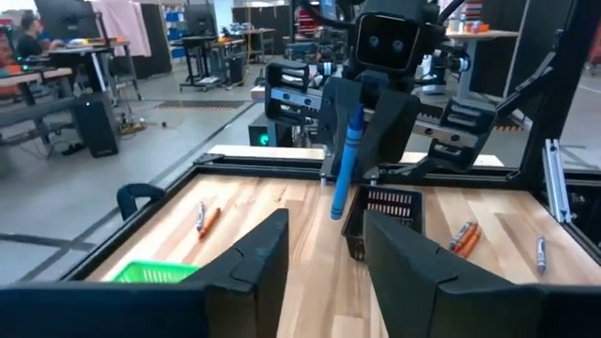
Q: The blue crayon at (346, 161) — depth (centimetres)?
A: 18.5
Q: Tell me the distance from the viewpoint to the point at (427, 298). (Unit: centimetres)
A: 6.3
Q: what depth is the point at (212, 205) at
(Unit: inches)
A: 24.2
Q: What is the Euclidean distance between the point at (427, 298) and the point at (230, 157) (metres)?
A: 0.758
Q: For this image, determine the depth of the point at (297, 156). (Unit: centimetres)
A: 79.3
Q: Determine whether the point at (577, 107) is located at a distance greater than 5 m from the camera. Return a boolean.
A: False
